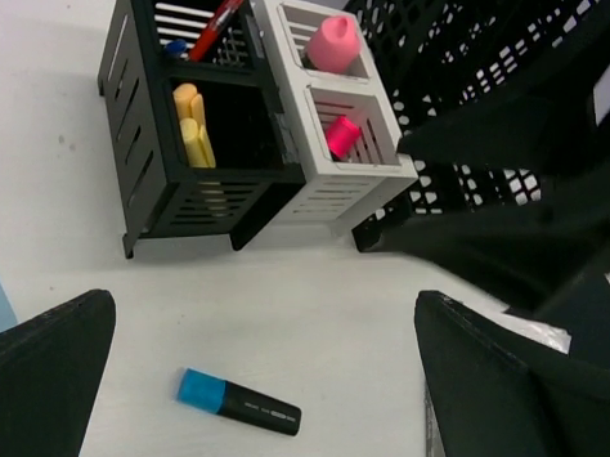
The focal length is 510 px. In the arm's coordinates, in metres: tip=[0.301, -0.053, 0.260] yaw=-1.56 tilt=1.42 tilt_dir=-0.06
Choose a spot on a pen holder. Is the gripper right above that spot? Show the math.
Pen holder: pixel (171, 198)
Going straight down, the gripper lands at: (107, 433)
Gap right in the image ≈ 0.004 m
Gap up in the image ≈ 0.141 m
Image right, in the arm's axes = (cos(yaw), sin(yaw)) = (cos(-1.56), sin(-1.56)) = (0.011, -1.000)
Image up, in the arm's axes = (-sin(yaw), cos(yaw)) = (1.000, 0.011)
Move = gap right · image right + gap up · image up = 0.004 · (0.011, -1.000) + 0.141 · (1.000, 0.011) = (0.141, -0.002) m
New position = tip + move = (0.301, -0.053) + (0.141, -0.002) = (0.442, -0.055) m
Length of the move = √(0.141² + (-0.002)²) = 0.141 m
Lined up (within 0.02 m)? 0.141 ≥ 0.02, so no
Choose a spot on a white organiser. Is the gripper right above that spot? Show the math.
White organiser: pixel (344, 192)
Going straight down, the gripper lands at: (107, 433)
Gap right in the image ≈ 0.154 m
Gap up in the image ≈ 0.200 m
Image right, in the arm's axes = (cos(yaw), sin(yaw)) = (cos(-1.56), sin(-1.56)) = (0.011, -1.000)
Image up, in the arm's axes = (-sin(yaw), cos(yaw)) = (1.000, 0.011)
Move = gap right · image right + gap up · image up = 0.154 · (0.011, -1.000) + 0.200 · (1.000, 0.011) = (0.202, -0.152) m
New position = tip + move = (0.301, -0.053) + (0.202, -0.152) = (0.503, -0.205) m
Length of the move = √(0.202² + (-0.152)²) = 0.253 m
Lined up (within 0.02 m)? 0.253 ≥ 0.02, so no
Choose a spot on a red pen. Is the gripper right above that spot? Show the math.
Red pen: pixel (218, 23)
Going straight down, the gripper lands at: (107, 433)
Gap right in the image ≈ 0.015 m
Gap up in the image ≈ 0.302 m
Image right, in the arm's axes = (cos(yaw), sin(yaw)) = (cos(-1.56), sin(-1.56)) = (0.011, -1.000)
Image up, in the arm's axes = (-sin(yaw), cos(yaw)) = (1.000, 0.011)
Move = gap right · image right + gap up · image up = 0.015 · (0.011, -1.000) + 0.302 · (1.000, 0.011) = (0.302, -0.012) m
New position = tip + move = (0.301, -0.053) + (0.302, -0.012) = (0.603, -0.065) m
Length of the move = √(0.302² + (-0.012)²) = 0.302 m
Lined up (within 0.02 m)? 0.302 ≥ 0.02, so no
